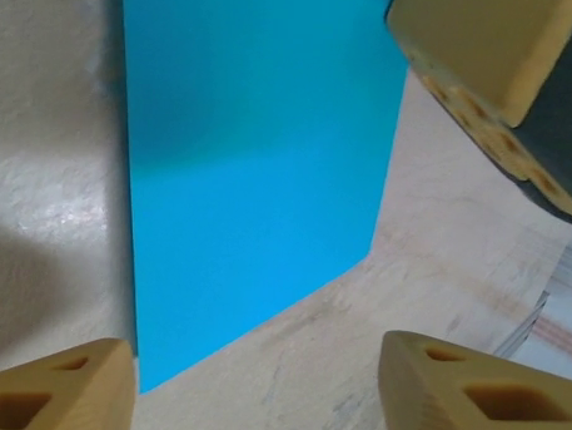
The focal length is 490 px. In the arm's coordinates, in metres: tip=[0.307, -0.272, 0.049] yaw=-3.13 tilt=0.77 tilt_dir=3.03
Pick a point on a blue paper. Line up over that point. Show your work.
Blue paper: pixel (265, 67)
Where the gripper would land: (160, 276)
Gap right in the image ≈ 0.032 m
Gap up in the image ≈ 0.044 m
Image right, in the arm's axes = (cos(yaw), sin(yaw)) = (cos(-3.13), sin(-3.13)) = (-1.000, -0.012)
Image up, in the arm's axes = (-sin(yaw), cos(yaw)) = (0.012, -1.000)
Move = gap right × image right + gap up × image up = 0.032 × (-1.000, -0.012) + 0.044 × (0.012, -1.000) = (-0.031, -0.044) m
New position = tip + move = (0.307, -0.272) + (-0.031, -0.044) = (0.276, -0.316) m
Distance to move = √((-0.031)² + (-0.044)²) = 0.054 m
Lined up before moving (within 0.02 m)? 0.054 ≥ 0.02, so no
